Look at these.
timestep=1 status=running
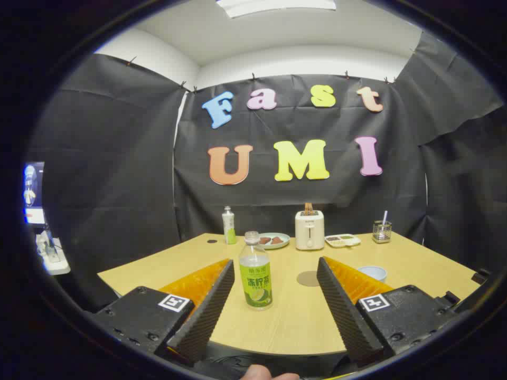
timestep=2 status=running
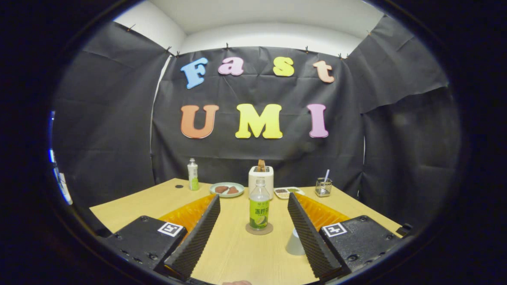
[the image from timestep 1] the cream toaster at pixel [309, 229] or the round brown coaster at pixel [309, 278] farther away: cream toaster
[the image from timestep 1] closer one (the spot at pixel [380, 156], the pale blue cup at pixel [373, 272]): pale blue cup at pixel [373, 272]
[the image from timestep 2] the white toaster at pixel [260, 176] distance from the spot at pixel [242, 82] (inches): 31
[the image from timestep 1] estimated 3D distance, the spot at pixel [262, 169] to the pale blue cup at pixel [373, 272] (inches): 35
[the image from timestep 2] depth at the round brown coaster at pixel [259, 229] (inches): 14
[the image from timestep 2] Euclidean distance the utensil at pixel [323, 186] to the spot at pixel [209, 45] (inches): 64
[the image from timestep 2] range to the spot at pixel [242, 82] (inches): 38
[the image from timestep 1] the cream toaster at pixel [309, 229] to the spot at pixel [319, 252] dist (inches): 4
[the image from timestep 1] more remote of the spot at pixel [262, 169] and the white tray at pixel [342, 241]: spot at pixel [262, 169]
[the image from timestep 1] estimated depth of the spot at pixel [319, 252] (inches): 24
